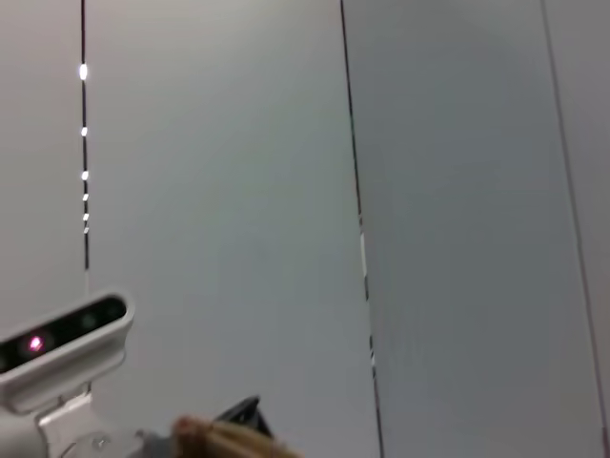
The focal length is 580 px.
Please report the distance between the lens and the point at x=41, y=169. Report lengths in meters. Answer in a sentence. From where the picture was taken, the point at x=41, y=169 is about 0.745 meters away.
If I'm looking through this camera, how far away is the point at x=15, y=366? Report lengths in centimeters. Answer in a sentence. The distance between the lens and the point at x=15, y=366 is 27.8 centimeters.
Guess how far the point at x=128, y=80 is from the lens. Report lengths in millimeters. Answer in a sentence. In this image, the depth of the point at x=128, y=80 is roughly 806 millimeters.
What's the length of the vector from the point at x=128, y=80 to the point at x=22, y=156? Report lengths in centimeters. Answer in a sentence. Measured point to point, the point at x=128, y=80 and the point at x=22, y=156 are 17.4 centimeters apart.
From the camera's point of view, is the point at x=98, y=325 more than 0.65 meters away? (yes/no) No.
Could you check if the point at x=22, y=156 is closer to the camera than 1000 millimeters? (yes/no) Yes.
